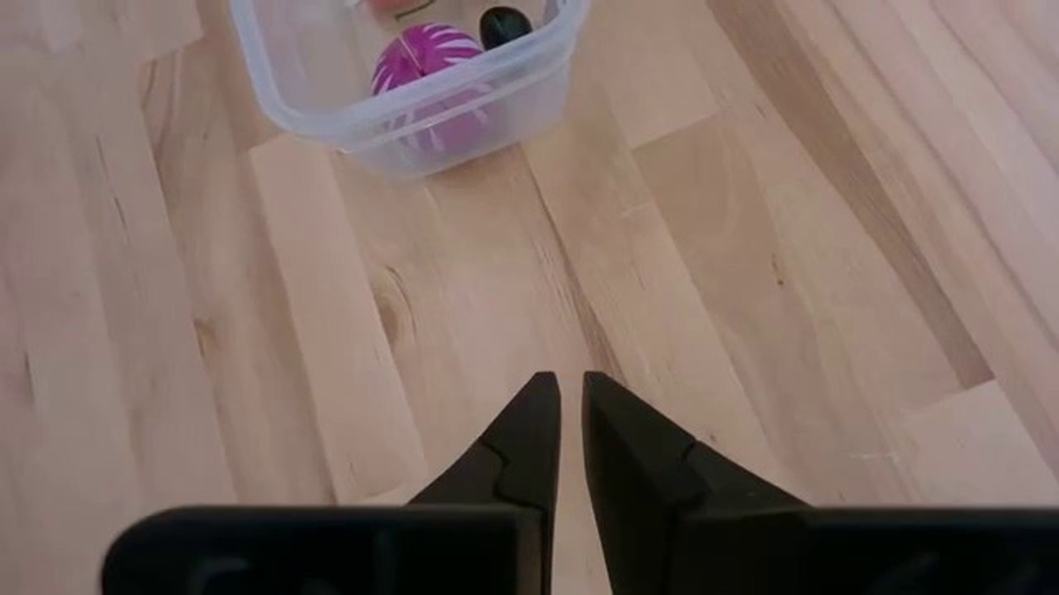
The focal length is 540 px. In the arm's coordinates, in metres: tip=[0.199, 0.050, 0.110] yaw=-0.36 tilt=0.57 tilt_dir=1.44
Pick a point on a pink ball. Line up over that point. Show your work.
Pink ball: at (432, 47)
Going straight down, the gripper lands at: (596, 400)
Gap right in the image ≈ -0.063 m
Gap up in the image ≈ 0.146 m
Image right, in the arm's axes = (cos(yaw), sin(yaw)) = (cos(-0.36), sin(-0.36)) = (0.936, -0.352)
Image up, in the arm's axes = (-sin(yaw), cos(yaw)) = (0.352, 0.936)
Move = gap right × image right + gap up × image up = -0.063 × (0.936, -0.352) + 0.146 × (0.352, 0.936) = (-0.008, 0.159) m
Target = tip + move = (0.199, 0.050) + (-0.008, 0.159) = (0.191, 0.209) m
Distance to move = √((-0.008)² + 0.159²) = 0.159 m
Lined up before moving (within 0.02 m)? 0.159 ≥ 0.02, so no
